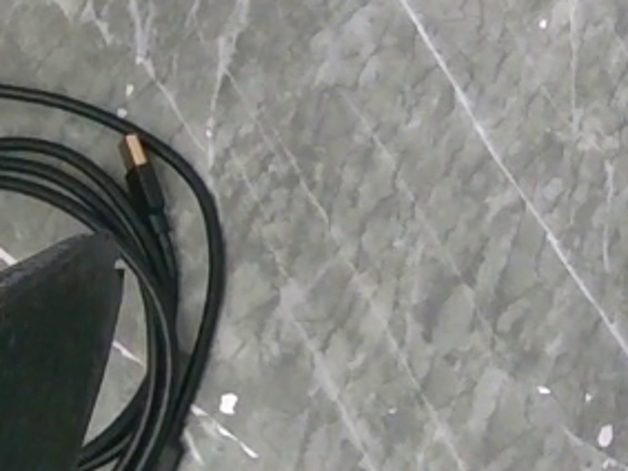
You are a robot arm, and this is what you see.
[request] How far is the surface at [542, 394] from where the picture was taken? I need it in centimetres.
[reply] Approximately 36.6 cm.
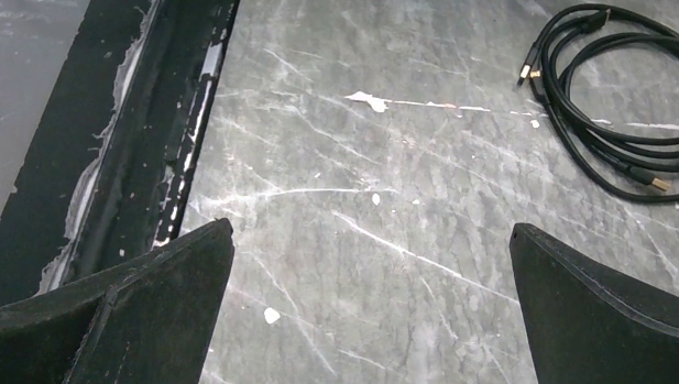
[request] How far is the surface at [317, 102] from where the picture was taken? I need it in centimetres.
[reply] Approximately 37.9 cm.
